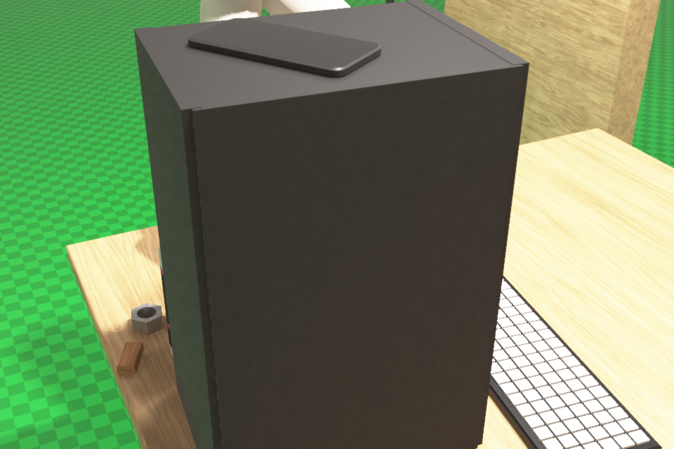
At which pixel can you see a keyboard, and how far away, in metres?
[554,387], 0.972 metres

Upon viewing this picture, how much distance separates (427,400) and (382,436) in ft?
0.189

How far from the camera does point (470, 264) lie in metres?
0.778

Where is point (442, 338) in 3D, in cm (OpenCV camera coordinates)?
(10.2, 11.0, 81.2)

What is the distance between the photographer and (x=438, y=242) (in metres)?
0.752

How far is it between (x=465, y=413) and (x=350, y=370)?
163 mm

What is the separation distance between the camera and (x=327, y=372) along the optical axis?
0.778m

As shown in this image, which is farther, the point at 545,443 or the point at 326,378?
the point at 545,443

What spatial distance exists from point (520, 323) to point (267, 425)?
42.7 cm

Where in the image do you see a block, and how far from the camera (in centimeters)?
(130,358), 101.9 centimeters

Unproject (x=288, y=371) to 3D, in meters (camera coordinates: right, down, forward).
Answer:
(-0.044, 0.133, 0.760)

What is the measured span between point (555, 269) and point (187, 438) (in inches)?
23.34

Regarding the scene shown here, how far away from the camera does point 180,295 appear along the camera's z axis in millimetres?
807

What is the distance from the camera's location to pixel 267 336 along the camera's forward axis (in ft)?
2.399

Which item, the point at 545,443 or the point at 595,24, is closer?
the point at 545,443

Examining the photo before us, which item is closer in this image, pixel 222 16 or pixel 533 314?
pixel 222 16

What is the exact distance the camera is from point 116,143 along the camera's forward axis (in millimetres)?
3041

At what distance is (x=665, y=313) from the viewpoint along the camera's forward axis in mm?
1127

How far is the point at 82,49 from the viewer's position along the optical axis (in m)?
3.956
